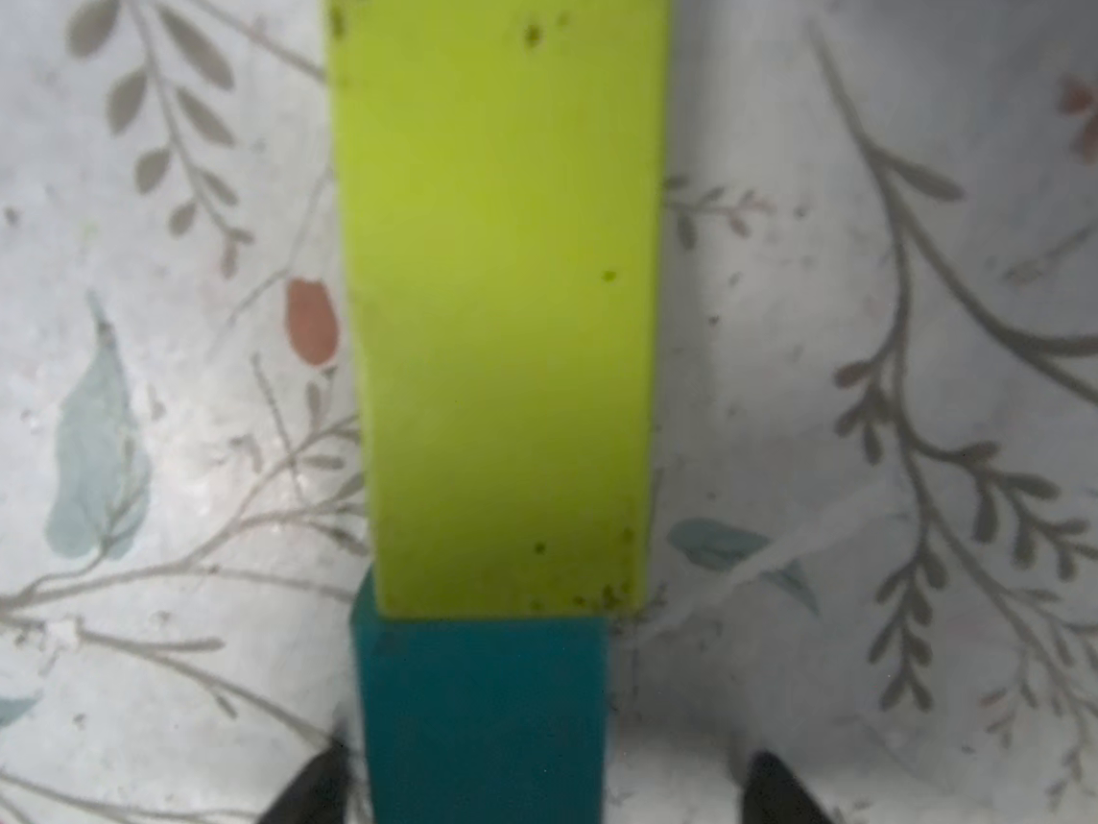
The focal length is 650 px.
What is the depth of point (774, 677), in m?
0.09
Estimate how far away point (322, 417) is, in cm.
7.9
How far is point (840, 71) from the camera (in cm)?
7.0
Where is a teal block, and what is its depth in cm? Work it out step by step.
Location: (485, 805)
Edge pixels: (369, 793), (602, 793)
Apparent size = 602 - 369 = 233 px
Physical size ≈ 2.8 cm
Depth = focal length · physical size / apparent size = 650 · 2.8 / 233 = 7.8 cm
